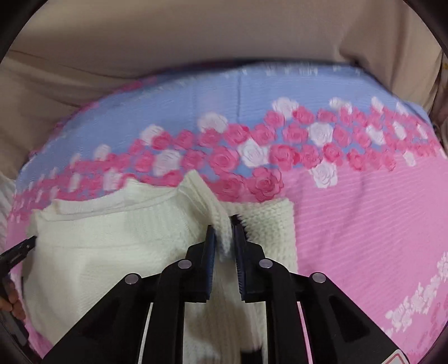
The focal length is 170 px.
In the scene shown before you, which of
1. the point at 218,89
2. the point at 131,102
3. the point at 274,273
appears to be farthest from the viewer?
the point at 131,102

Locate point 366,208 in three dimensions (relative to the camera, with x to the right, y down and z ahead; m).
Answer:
(0.169, 0.023, 0.155)

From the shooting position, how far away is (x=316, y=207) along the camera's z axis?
16.7cm

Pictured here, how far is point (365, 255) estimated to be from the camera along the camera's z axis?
0.443 feet

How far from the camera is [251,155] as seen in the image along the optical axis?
20.3 centimetres

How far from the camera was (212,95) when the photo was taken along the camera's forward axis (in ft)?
0.84

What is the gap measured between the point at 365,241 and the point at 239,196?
6.26 inches

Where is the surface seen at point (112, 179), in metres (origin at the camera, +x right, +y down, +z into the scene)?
(-0.169, -0.016, 0.222)

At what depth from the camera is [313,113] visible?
0.21 m

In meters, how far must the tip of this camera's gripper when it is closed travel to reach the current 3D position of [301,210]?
0.09

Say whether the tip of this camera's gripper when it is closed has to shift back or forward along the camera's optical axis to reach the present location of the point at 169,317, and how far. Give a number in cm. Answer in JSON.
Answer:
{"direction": "back", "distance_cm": 8.0}

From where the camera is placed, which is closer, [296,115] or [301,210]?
[301,210]

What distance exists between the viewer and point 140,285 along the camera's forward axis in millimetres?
68

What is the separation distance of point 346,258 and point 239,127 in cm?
20.8

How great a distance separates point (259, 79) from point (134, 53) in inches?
9.71

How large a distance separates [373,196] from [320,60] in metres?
0.26

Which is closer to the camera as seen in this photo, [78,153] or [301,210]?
[301,210]

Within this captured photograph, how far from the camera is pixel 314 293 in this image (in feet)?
0.20

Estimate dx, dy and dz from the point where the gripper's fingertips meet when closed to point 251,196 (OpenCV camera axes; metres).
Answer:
(0.027, -0.029, 0.054)

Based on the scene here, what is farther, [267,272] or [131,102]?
[131,102]

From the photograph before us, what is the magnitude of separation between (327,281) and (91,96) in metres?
0.60

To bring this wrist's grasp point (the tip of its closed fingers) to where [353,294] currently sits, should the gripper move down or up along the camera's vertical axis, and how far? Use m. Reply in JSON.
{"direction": "down", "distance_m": 0.076}

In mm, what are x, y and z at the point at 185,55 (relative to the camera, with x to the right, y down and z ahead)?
(-71, -245, 241)

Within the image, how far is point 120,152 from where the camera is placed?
0.24 m

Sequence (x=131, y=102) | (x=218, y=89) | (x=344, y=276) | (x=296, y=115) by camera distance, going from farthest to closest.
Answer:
(x=131, y=102) > (x=218, y=89) > (x=296, y=115) > (x=344, y=276)

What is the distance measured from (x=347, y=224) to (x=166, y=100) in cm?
34.2

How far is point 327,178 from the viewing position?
0.18m
